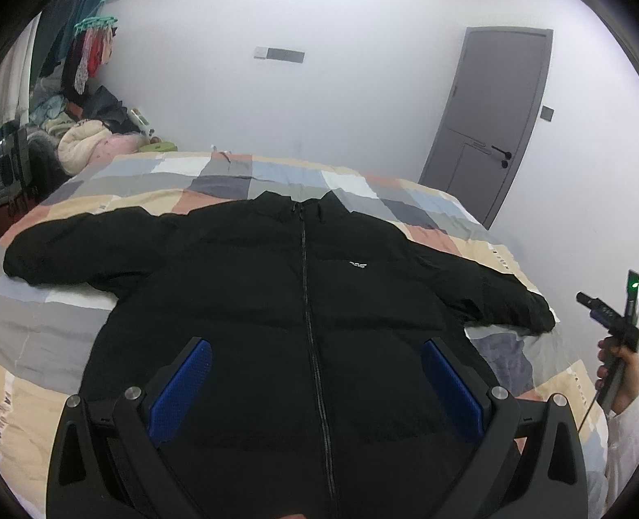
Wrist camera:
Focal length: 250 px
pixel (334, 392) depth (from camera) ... 9.7 inches
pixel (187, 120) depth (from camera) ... 57.3 inches
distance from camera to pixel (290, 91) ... 59.0 inches
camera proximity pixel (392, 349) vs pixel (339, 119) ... pixel (392, 349)
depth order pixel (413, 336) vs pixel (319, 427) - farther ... pixel (413, 336)
